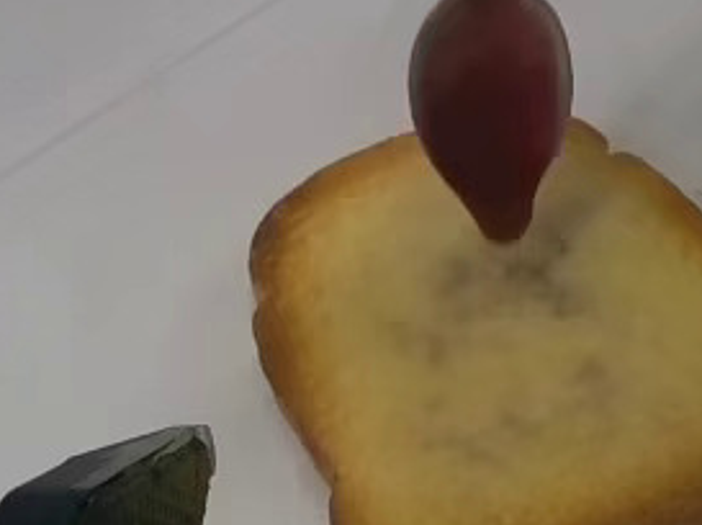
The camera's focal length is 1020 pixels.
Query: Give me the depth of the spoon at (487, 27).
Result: 16 cm or so.
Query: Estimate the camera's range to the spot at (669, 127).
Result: 28 cm, roughly.
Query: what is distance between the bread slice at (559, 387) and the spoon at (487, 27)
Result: About 7 cm.
